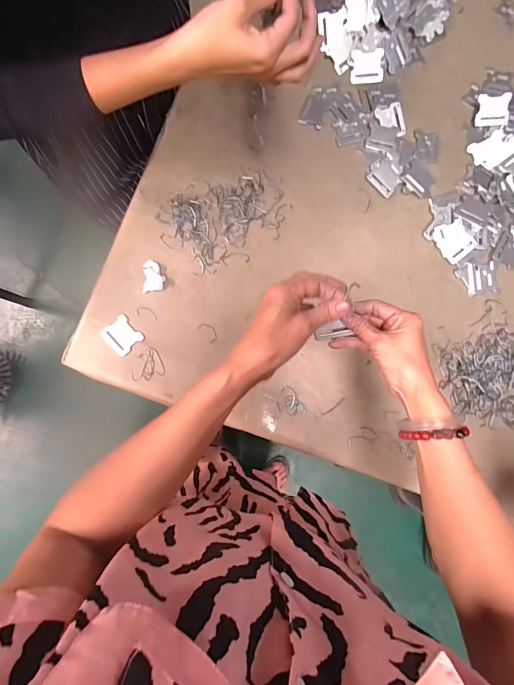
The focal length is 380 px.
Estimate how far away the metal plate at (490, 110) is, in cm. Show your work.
Endpoints: (475, 115), (509, 115)
True span ≈ 5.6 cm
Span in the image = 509 - 475 = 34 px
Depth = focal length * true span / span in the image = 380 * 5.6 / 34 = 62.6 cm
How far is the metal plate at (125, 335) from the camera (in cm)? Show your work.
Endpoints: (107, 325), (130, 351)
True span ≈ 5.3 cm
Span in the image = sqrt((130 - 107)^2 + (351 - 325)^2) = 35 px
Depth = focal length * true span / span in the image = 380 * 5.3 / 35 = 57.5 cm
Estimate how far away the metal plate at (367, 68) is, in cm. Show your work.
Endpoints: (358, 49), (358, 84)
True span ≈ 5.9 cm
Span in the image = 84 - 49 = 35 px
Depth = focal length * true span / span in the image = 380 * 5.9 / 35 = 64.1 cm
